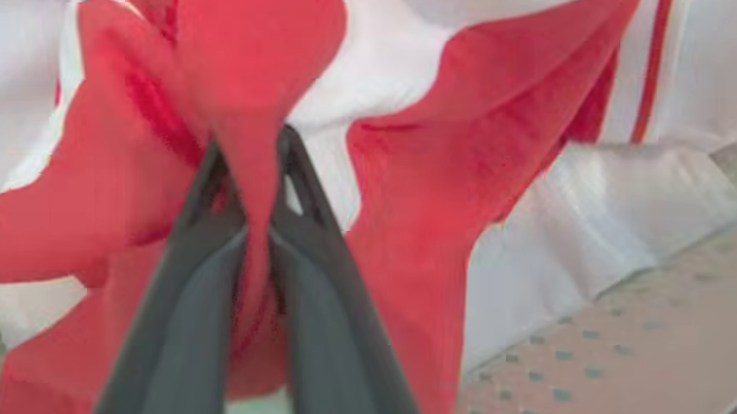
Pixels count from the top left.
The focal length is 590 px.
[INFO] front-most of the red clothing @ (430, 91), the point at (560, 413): red clothing @ (430, 91)
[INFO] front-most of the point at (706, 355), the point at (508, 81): point at (508, 81)
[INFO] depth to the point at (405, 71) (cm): 12
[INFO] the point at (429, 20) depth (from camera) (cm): 12
